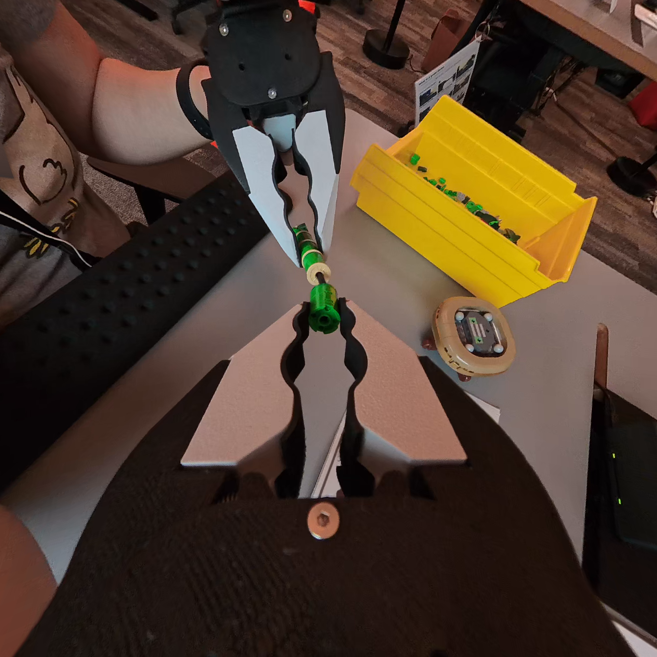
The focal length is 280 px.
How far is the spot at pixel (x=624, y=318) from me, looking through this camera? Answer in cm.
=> From the viewpoint of this photo, the spot at pixel (x=624, y=318) is 47.1 centimeters away.
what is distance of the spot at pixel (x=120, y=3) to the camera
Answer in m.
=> The distance between the lens and the spot at pixel (x=120, y=3) is 1.696 meters.
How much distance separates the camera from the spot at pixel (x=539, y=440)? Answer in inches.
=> The z-distance from the camera to the spot at pixel (x=539, y=440) is 13.3 inches.
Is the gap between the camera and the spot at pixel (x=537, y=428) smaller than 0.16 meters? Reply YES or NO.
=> NO
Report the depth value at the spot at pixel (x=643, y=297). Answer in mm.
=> The spot at pixel (x=643, y=297) has a depth from the camera of 507 millimeters.
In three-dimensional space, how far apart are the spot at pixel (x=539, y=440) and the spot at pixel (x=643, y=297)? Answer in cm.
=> Taking depth into account, the spot at pixel (x=539, y=440) and the spot at pixel (x=643, y=297) are 41.1 centimeters apart.
